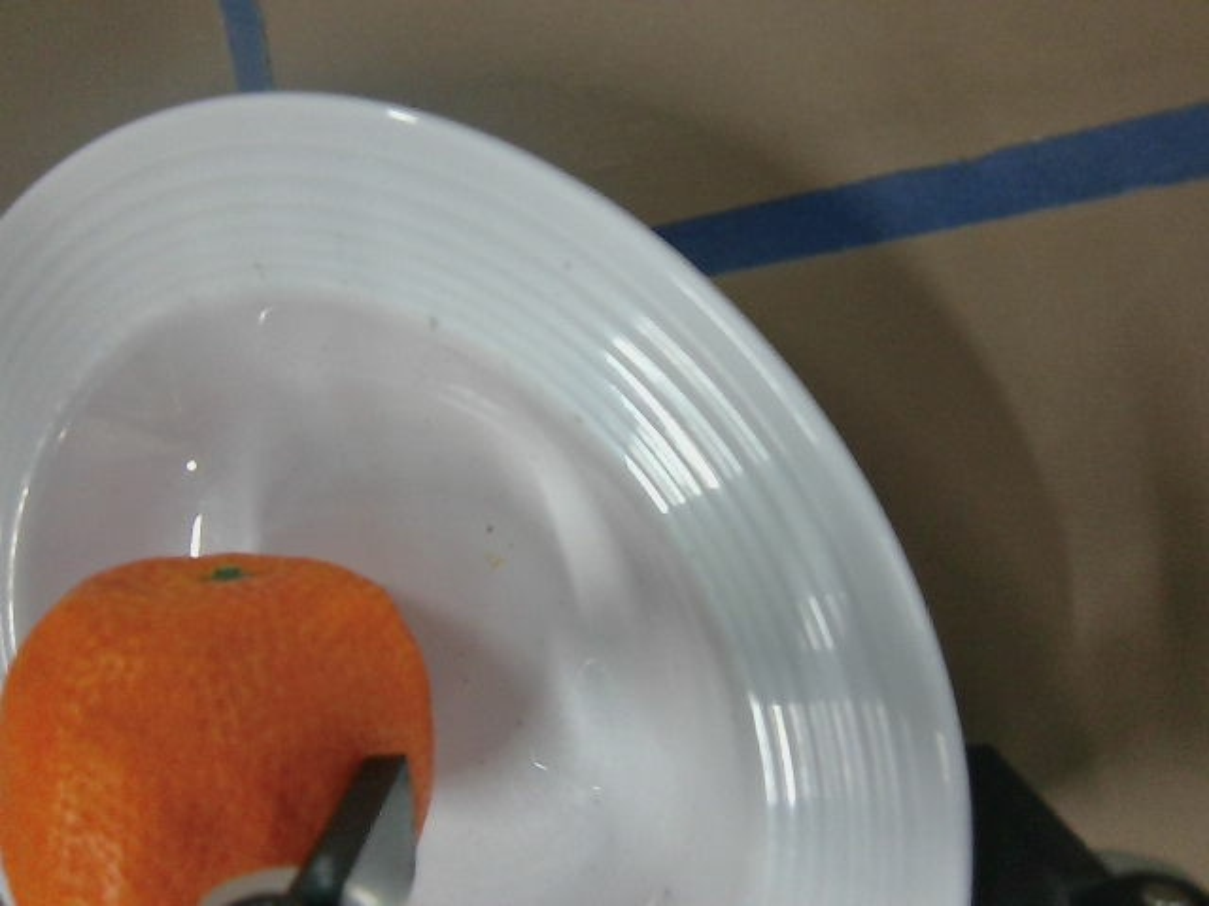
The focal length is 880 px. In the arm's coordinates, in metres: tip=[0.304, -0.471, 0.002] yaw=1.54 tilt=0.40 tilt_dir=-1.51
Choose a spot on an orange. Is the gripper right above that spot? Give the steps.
Orange: at (195, 706)
Where the gripper would land: (672, 769)
Error right in the image ~ -0.057 m
Error up in the image ~ 0.025 m
Image right, in the arm's axes = (cos(yaw), sin(yaw)) = (cos(1.54), sin(1.54)) = (0.031, 1.000)
Image up, in the arm's axes = (-sin(yaw), cos(yaw)) = (-1.000, 0.031)
Move = error right * image right + error up * image up = -0.057 * (0.031, 1.000) + 0.025 * (-1.000, 0.031) = (-0.027, -0.056) m
New position = tip + move = (0.304, -0.471) + (-0.027, -0.056) = (0.277, -0.527) m
Distance to move = sqrt((-0.027)**2 + (-0.056)**2) = 0.062 m
Lined up (within 0.02 m)? 0.062 >= 0.02, so no
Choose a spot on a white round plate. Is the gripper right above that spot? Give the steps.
White round plate: at (333, 329)
Where the gripper would land: (672, 769)
Error right in the image ~ -0.053 m
Error up in the image ~ 0.081 m
Image right, in the arm's axes = (cos(yaw), sin(yaw)) = (cos(1.54), sin(1.54)) = (0.031, 1.000)
Image up, in the arm's axes = (-sin(yaw), cos(yaw)) = (-1.000, 0.031)
Move = error right * image right + error up * image up = -0.053 * (0.031, 1.000) + 0.081 * (-1.000, 0.031) = (-0.083, -0.050) m
New position = tip + move = (0.304, -0.471) + (-0.083, -0.050) = (0.221, -0.521) m
Distance to move = sqrt((-0.083)**2 + (-0.050)**2) = 0.097 m
Lined up (within 0.02 m)? 0.097 >= 0.02, so no
